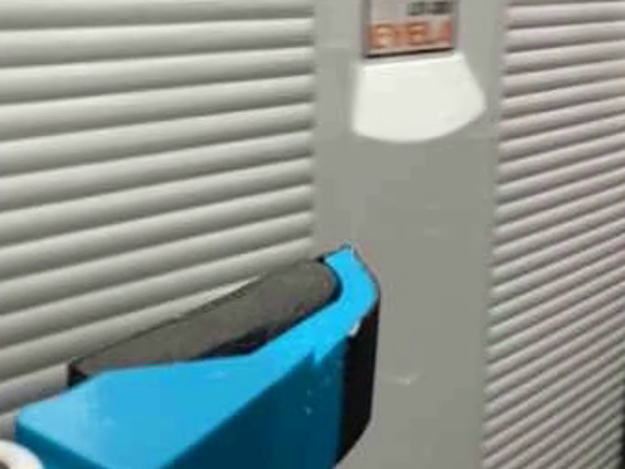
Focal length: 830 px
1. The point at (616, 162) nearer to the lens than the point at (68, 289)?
Nope
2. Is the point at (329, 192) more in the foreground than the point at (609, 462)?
Yep
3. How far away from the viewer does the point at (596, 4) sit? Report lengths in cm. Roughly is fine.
29 cm
